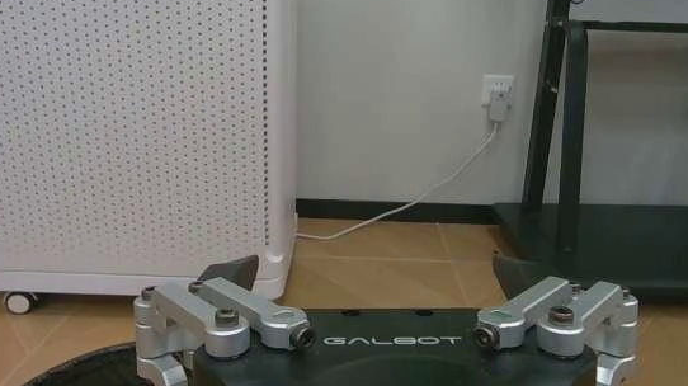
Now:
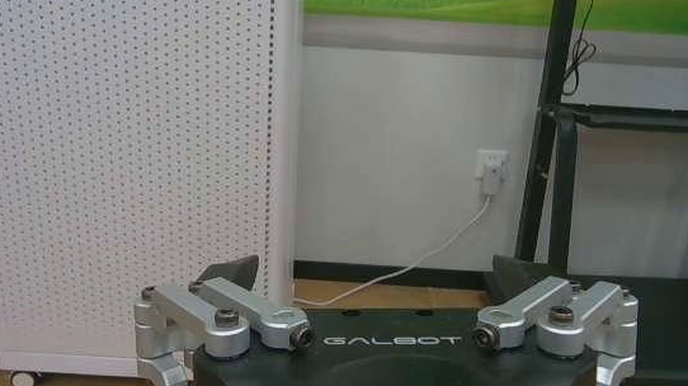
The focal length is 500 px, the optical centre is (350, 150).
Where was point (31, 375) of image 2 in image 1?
[26, 297]
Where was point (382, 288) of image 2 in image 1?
[388, 224]
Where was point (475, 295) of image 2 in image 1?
[484, 229]
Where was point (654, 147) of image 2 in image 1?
[667, 67]
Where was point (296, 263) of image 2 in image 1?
[298, 201]
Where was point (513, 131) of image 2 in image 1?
[520, 54]
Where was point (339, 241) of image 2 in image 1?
[343, 178]
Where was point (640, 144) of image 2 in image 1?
[652, 64]
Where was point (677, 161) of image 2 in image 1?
out of view
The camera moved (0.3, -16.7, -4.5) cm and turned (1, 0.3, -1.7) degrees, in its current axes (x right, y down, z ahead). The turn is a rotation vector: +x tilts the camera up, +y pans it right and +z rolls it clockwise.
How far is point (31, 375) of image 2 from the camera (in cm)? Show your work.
In image 1: (26, 297)
Lens distortion: small
Corrected for the turn = (26, 297) rotated by (-1, -0.3, 1.7) degrees = (16, 297)
Shift in y = 297 - 375 = -78 px
Pixels from centre = 297 - 150 = 147 px
Depth = (focal length * move down - pixels from centre * move ahead) / shift = (500 * (-16.7) - 147 * (-4.5)) / (-78) = (-8350 - (-661.5)) / (-78) = -7688.5 / (-78) = 98.6 cm
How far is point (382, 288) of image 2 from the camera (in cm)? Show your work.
In image 1: (388, 224)
Lens distortion: small
Corrected for the turn = (388, 224) rotated by (-1, -0.3, 1.7) degrees = (383, 234)
Shift in y = 234 - 288 = -54 px
Pixels from centre = 234 - 150 = 84 px
Depth = (focal length * move down - pixels from centre * move ahead) / shift = (500 * (-16.7) - 84 * (-4.5)) / (-54) = (-8350 - (-378)) / (-54) = -7972 / (-54) = 147.6 cm
